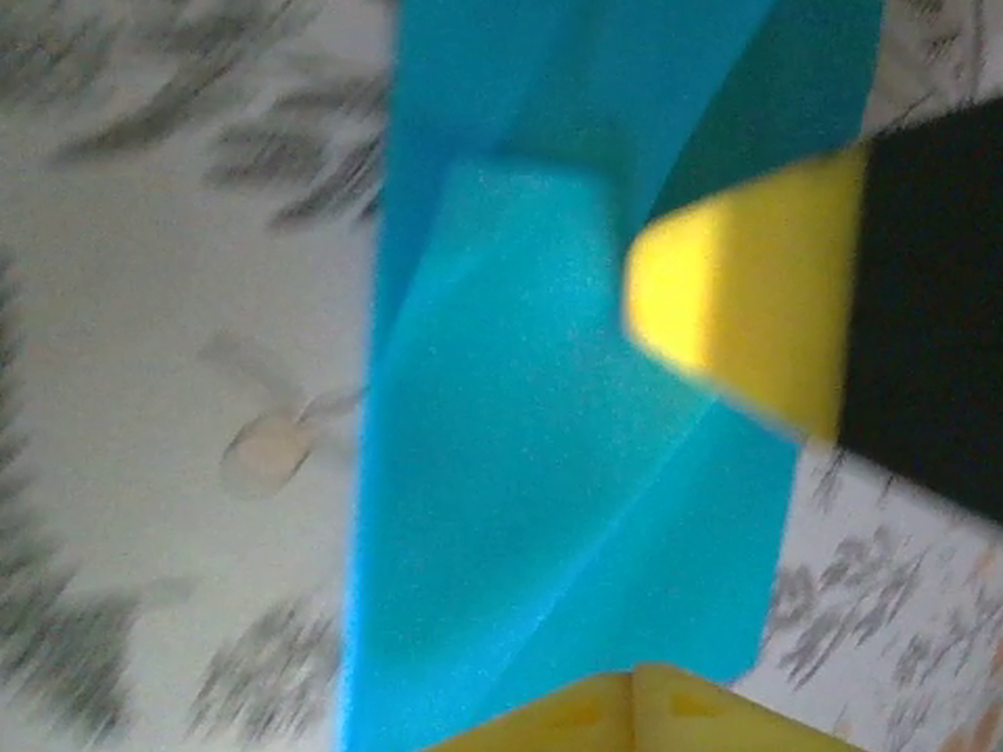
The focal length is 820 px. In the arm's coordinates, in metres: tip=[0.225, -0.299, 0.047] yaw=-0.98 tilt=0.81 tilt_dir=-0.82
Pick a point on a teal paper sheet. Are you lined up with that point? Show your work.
Teal paper sheet: pixel (573, 514)
Going straight down, the gripper lands at: (469, 604)
Offset right in the picture ≈ 0.019 m
Offset up in the picture ≈ 0.007 m
Picture right, in the arm's axes = (cos(yaw), sin(yaw)) = (cos(-0.98), sin(-0.98)) = (0.557, -0.830)
Picture up, in the arm's axes = (-sin(yaw), cos(yaw)) = (0.830, 0.557)
Move = offset right × picture right + offset up × picture up = 0.019 × (0.557, -0.830) + 0.007 × (0.830, 0.557) = (0.016, -0.012) m
Target = tip + move = (0.225, -0.299) + (0.016, -0.012) = (0.241, -0.311) m
Distance to move = √(0.016² + (-0.012)²) = 0.02000 m
Lined up (within 0.02 m)? 0.02000 ≥ 0.02, so no
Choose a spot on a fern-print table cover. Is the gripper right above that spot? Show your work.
Fern-print table cover: pixel (168, 76)
Going straight down, the gripper lands at: (469, 604)
Offset right in the picture ≈ -0.029 m
Offset up in the picture ≈ 0.069 m
Picture right, in the arm's axes = (cos(yaw), sin(yaw)) = (cos(-0.98), sin(-0.98)) = (0.557, -0.830)
Picture up, in the arm's axes = (-sin(yaw), cos(yaw)) = (0.830, 0.557)
Move = offset right × picture right + offset up × picture up = -0.029 × (0.557, -0.830) + 0.069 × (0.830, 0.557) = (0.041, 0.063) m
Target = tip + move = (0.225, -0.299) + (0.041, 0.063) = (0.266, -0.236) m
Distance to move = √(0.041² + 0.063²) = 0.075 m
Lined up (within 0.02 m)? 0.075 ≥ 0.02, so no
